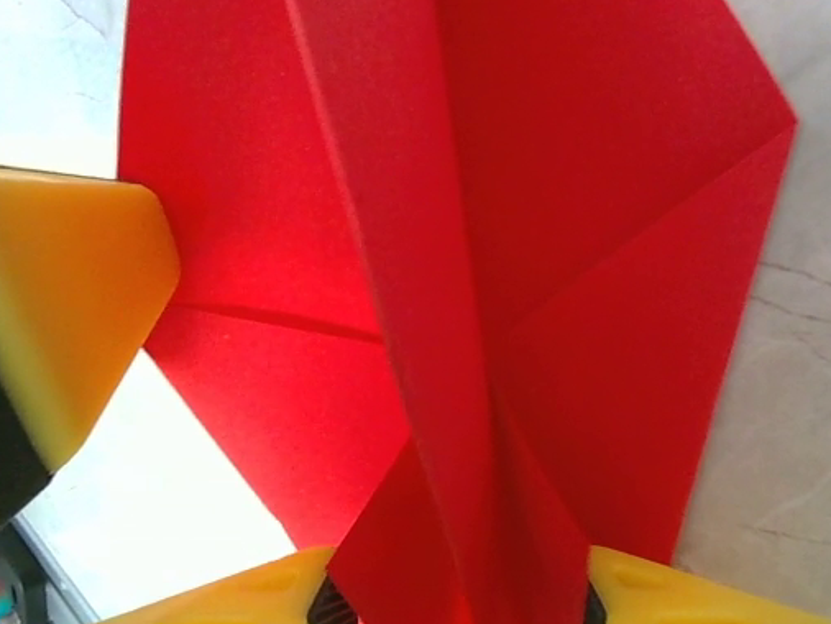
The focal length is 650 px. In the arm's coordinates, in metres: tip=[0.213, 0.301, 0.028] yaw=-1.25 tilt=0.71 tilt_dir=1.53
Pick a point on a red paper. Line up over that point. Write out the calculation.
Red paper: pixel (460, 173)
Where the gripper would land: (454, 579)
Offset right in the picture: about -0.006 m
Offset up in the picture: about 0.057 m
Picture right, in the arm's axes = (cos(yaw), sin(yaw)) = (cos(-1.25), sin(-1.25)) = (0.315, -0.949)
Picture up, in the arm's axes = (-sin(yaw), cos(yaw)) = (0.949, 0.315)
Move = offset right * picture right + offset up * picture up = -0.006 * (0.315, -0.949) + 0.057 * (0.949, 0.315) = (0.052, 0.024) m
Target = tip + move = (0.213, 0.301) + (0.052, 0.024) = (0.265, 0.325) m
Distance to move = sqrt(0.052^2 + 0.024^2) = 0.057 m
Already lined up (within 0.02 m)? 0.057 >= 0.02, so no
